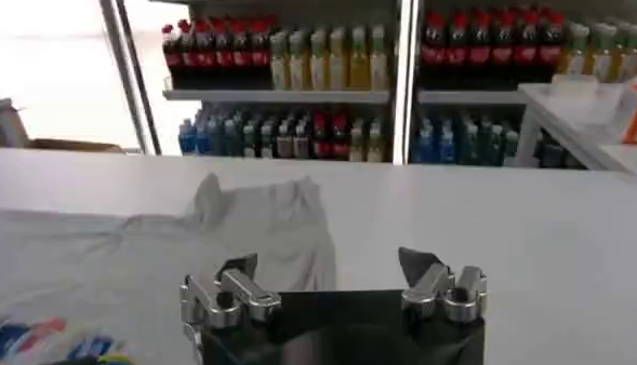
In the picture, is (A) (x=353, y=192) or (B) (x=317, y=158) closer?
(A) (x=353, y=192)

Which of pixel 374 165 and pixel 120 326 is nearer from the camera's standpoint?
pixel 120 326

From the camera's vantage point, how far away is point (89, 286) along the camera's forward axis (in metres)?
0.362

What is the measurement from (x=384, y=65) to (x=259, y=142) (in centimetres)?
57.8

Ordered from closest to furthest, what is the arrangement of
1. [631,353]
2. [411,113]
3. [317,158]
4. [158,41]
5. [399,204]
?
[631,353], [399,204], [411,113], [317,158], [158,41]

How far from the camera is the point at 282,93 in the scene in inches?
52.32

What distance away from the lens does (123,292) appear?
1.161 feet

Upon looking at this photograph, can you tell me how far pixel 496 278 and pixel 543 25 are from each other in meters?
1.109

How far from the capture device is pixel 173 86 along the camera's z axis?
144.6cm

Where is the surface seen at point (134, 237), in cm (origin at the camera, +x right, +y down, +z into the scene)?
(-22.5, 6.7, 43.7)

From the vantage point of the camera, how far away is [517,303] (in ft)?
1.058

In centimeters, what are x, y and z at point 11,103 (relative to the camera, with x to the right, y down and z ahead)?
(-102.5, -26.4, 119.3)

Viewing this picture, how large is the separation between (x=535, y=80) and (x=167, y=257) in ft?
4.130

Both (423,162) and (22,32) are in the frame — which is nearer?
(423,162)

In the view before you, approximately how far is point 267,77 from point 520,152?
36.46 inches

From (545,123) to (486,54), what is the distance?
1.245ft

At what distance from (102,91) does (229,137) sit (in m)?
1.318

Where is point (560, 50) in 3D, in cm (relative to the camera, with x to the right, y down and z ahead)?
(76.8, -41.9, 111.8)

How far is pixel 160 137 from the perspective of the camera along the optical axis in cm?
227.6

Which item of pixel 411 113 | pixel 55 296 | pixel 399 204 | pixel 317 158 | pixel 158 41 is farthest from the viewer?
pixel 158 41

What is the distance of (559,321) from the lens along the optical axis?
0.304m

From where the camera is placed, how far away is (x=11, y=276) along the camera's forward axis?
38.2 centimetres

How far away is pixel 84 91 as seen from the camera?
2.274 metres
